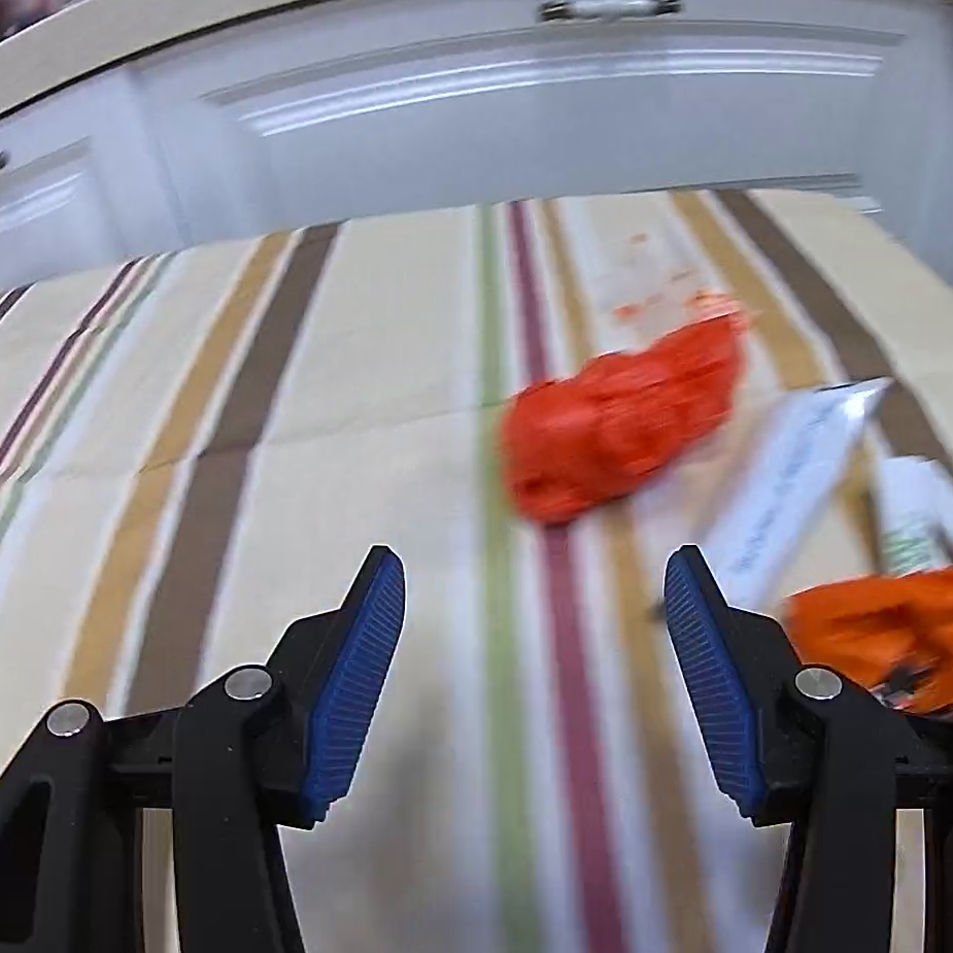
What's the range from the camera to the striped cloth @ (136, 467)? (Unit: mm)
I'd estimate 255 mm.
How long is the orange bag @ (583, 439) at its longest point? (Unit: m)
close to 0.089 m
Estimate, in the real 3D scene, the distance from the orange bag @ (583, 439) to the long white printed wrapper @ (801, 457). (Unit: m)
Around 0.076 m.
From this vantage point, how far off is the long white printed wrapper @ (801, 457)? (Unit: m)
Approximately 0.204 m.
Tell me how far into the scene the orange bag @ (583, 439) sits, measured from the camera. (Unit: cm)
Approximately 19.8 cm.
